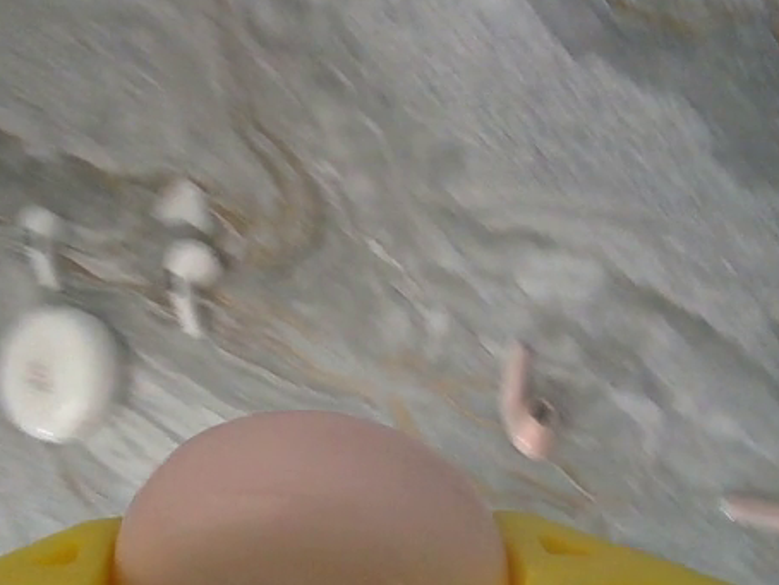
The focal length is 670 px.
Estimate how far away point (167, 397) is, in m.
0.242
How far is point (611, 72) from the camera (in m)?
0.195
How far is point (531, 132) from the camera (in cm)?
20.2
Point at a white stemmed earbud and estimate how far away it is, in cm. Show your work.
Position in the image: (191, 265)
Edge pixels: (193, 239), (193, 337)
Size in pixels = 337 - 239 = 98 px
Real size ≈ 3.4 cm
Distance = focal length × real size / size in pixels = 670 × 3.4 / 98 = 23.2 cm
